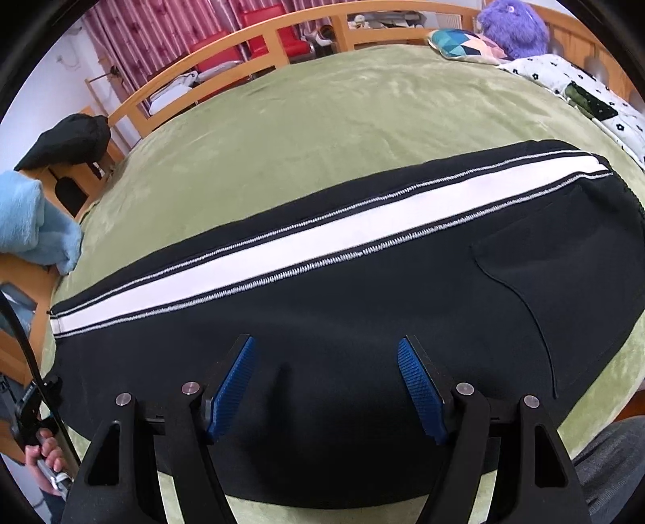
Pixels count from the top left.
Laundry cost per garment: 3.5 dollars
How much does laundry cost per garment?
Laundry costs 3.5 dollars per garment.

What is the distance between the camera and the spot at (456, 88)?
0.379 m.

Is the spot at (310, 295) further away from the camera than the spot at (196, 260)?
No.

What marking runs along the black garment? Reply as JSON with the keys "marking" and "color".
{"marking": "stripe", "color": "white"}

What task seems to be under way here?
A piece of clothing laid out on a bed seems to be getting folded or straightened with a gripper.

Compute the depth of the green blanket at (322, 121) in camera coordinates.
0.381 m.

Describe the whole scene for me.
A black garment with a white stripe is spread across a bed with a light green cover and a wooden frame. Two black gripper fingers with blue pads reach in from the bottom, and a hand is visible at the lower left. Around the bed are a fluffy purple item, patterned fabrics, a light blue cloth, red chairs and a pinkish curtain.

